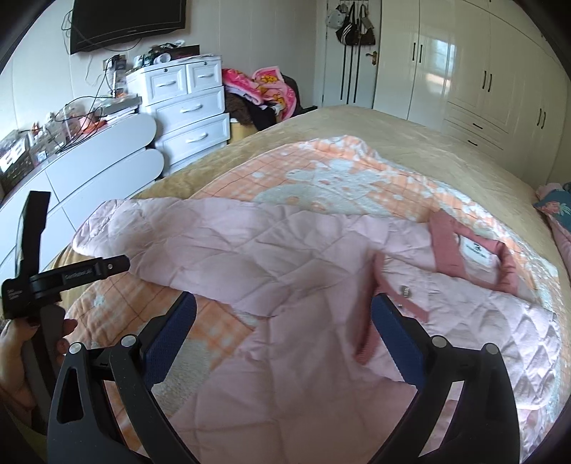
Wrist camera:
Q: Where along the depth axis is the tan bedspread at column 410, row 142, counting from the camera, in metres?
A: 0.773 metres
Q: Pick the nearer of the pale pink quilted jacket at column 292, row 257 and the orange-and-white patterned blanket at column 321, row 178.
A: the pale pink quilted jacket
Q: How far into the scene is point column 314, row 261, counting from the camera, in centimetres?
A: 26.5 centimetres
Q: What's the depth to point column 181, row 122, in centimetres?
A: 102.9 centimetres
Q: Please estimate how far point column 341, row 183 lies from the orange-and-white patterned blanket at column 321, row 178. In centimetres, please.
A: 4.6 centimetres
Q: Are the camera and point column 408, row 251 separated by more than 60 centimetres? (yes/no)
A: no
